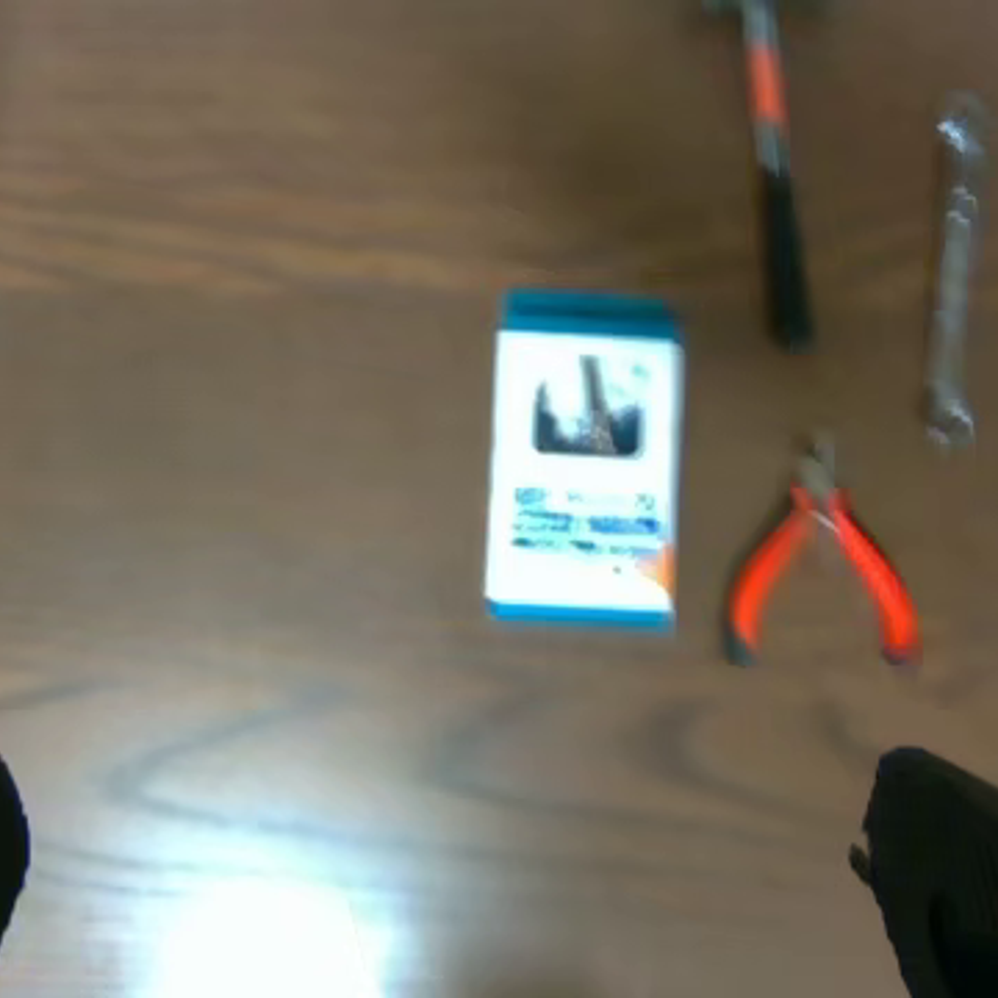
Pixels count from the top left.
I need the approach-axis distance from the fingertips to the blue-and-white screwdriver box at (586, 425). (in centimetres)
29.1 cm
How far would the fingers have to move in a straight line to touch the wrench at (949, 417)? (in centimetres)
38.9 cm
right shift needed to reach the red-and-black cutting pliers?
yes
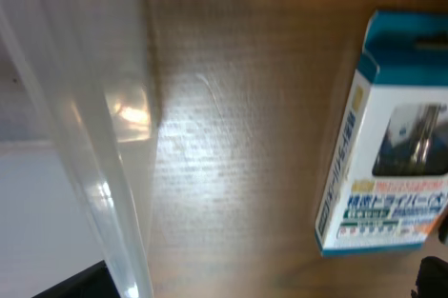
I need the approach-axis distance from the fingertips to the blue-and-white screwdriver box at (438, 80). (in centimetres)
6.9 cm
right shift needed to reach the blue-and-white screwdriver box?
yes
